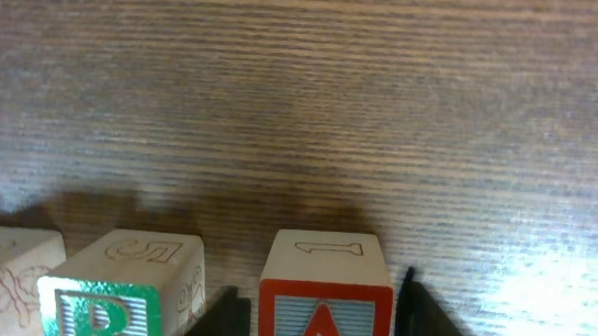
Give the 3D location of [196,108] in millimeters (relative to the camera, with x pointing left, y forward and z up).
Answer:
(30, 104, 17)

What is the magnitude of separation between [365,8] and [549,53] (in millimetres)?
50

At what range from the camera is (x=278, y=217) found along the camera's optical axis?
0.11 meters

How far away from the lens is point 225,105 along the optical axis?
0.10 meters

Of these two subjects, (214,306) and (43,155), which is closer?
(214,306)

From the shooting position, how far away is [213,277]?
114 mm

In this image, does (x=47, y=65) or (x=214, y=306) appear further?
(x=47, y=65)

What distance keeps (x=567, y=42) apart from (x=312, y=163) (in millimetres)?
75

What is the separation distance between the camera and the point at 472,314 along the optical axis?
11.0 centimetres

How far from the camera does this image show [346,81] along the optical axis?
0.10m

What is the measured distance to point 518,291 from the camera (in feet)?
0.35

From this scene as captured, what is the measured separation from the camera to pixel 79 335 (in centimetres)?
8.6

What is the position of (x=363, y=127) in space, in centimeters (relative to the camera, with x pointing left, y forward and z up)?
(-1.8, 10.2, 1.1)

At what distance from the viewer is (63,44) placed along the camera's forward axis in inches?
4.09

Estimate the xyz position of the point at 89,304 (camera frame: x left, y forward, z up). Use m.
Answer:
(0.050, 0.085, -0.033)

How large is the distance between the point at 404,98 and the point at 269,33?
0.136 feet

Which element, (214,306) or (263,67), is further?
(263,67)

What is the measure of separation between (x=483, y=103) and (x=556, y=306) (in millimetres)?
67

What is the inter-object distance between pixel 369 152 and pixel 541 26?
0.06m

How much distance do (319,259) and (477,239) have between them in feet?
0.17

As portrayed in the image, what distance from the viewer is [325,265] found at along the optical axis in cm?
8.7
